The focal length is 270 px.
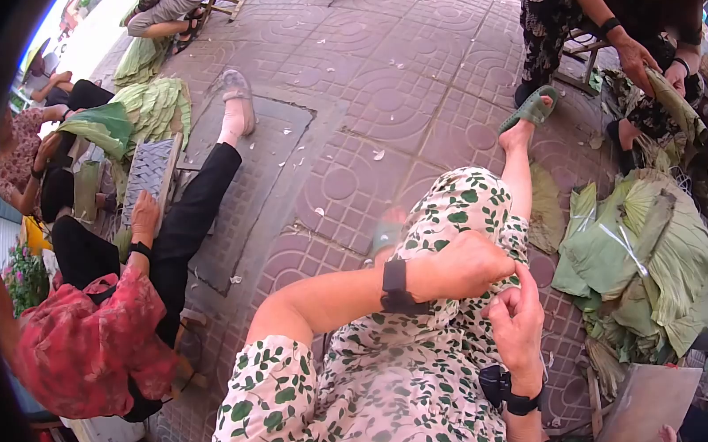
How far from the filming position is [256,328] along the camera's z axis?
26.9 cm

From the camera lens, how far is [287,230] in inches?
29.56

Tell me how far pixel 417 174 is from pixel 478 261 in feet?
1.590

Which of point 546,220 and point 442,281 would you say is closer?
point 442,281

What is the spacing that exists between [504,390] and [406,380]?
5.49 inches

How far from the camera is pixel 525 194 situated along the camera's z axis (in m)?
0.569

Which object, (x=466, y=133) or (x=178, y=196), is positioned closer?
(x=466, y=133)

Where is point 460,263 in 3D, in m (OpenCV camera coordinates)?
(0.122, 0.049, 0.298)

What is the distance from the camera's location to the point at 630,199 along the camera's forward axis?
503 mm

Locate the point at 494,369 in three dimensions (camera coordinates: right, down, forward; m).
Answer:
(0.182, 0.202, 0.292)

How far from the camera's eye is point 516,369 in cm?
23.8

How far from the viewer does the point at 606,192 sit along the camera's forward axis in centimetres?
69.3

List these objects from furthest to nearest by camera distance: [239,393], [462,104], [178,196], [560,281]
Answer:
[178,196], [462,104], [560,281], [239,393]

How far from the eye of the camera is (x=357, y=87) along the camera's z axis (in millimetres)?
842

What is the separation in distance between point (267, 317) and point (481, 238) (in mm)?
269

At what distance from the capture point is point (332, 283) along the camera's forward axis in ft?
1.016

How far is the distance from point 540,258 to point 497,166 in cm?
30.4

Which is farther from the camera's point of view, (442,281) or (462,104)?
(462,104)

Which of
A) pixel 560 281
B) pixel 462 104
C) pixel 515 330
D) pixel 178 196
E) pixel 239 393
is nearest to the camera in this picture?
pixel 239 393

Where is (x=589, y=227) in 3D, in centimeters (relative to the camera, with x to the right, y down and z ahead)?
(70.0, 1.0, 59.7)

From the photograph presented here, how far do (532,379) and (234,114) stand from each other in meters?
0.950

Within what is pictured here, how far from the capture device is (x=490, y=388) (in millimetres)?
297

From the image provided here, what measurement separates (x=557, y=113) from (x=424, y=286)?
3.159ft
